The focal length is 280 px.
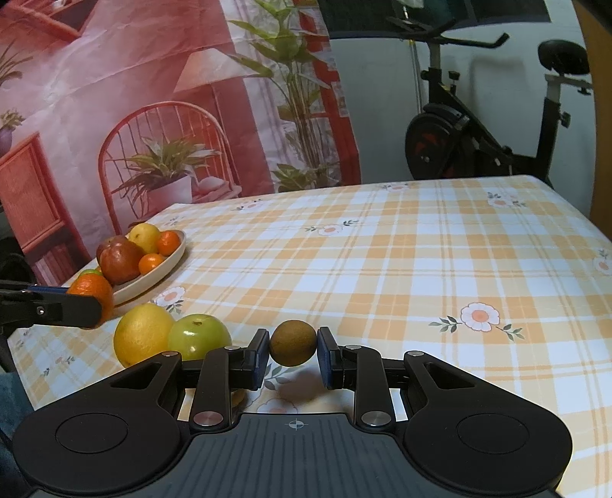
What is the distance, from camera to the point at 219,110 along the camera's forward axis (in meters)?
0.774

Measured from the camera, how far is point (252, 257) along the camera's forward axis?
0.348 meters

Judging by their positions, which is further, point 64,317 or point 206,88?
point 206,88

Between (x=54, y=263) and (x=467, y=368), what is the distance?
3.240ft

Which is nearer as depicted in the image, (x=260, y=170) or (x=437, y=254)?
(x=437, y=254)

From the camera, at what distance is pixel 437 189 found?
39.1cm

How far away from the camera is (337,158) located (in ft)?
3.396

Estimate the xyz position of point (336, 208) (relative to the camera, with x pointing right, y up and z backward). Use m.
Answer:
(0.064, 0.088, -0.416)

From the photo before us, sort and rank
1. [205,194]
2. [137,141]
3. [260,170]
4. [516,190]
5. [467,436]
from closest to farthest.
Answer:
[467,436], [516,190], [137,141], [205,194], [260,170]

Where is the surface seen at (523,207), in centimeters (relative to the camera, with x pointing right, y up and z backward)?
(30.5, 8.1, -28.1)

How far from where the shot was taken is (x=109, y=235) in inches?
29.00

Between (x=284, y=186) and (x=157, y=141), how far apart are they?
18.38 inches

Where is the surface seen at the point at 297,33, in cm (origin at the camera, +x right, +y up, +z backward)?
(1.7, 84.2, -77.4)

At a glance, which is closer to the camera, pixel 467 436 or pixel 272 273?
pixel 467 436

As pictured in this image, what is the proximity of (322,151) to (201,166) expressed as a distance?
0.451 metres

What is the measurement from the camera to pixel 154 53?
59.3 centimetres

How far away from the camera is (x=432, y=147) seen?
3.832 feet

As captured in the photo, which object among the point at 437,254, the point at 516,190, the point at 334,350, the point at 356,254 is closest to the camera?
the point at 334,350

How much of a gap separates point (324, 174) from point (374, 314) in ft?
3.000

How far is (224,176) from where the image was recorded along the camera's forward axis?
0.869 m

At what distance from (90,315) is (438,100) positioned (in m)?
1.416

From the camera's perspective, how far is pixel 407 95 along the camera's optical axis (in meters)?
1.330

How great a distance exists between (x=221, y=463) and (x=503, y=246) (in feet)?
0.975
